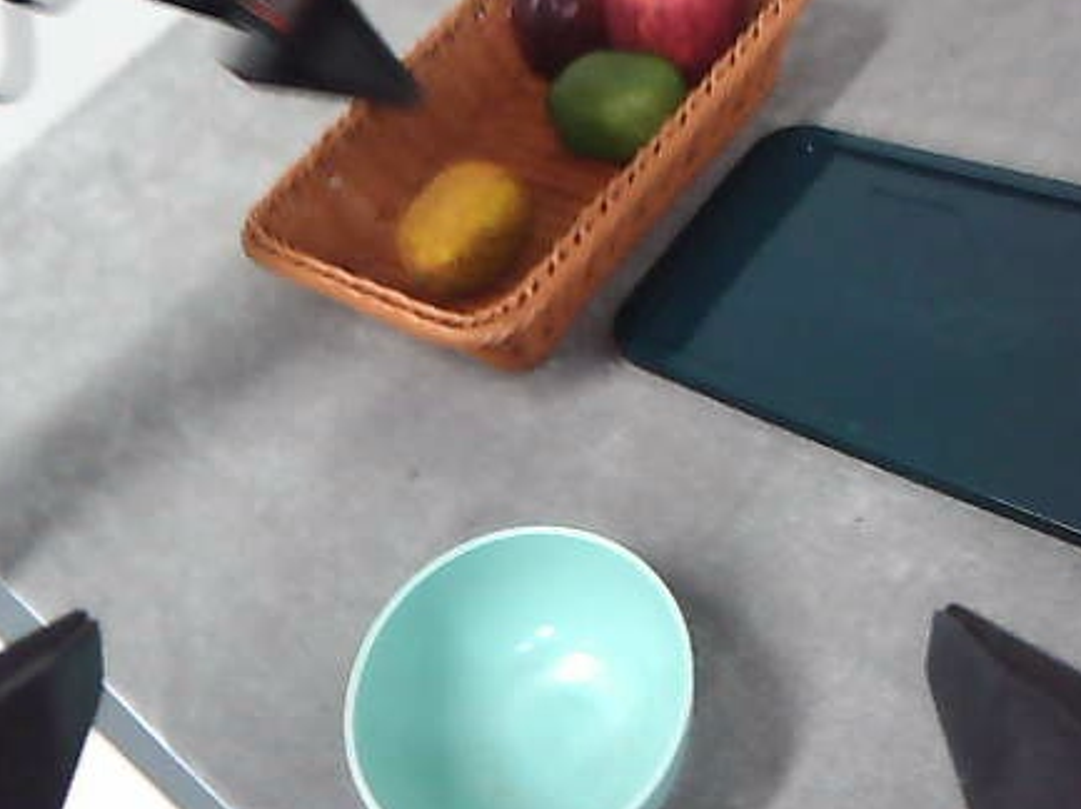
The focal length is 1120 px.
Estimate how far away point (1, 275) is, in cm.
72.6
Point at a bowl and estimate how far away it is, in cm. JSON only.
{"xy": [520, 700], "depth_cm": 41.9}
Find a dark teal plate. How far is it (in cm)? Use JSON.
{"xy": [1062, 353], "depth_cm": 44.3}
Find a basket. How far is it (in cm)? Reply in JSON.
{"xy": [320, 228], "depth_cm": 59.4}
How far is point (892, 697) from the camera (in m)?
0.385
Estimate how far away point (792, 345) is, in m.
0.487
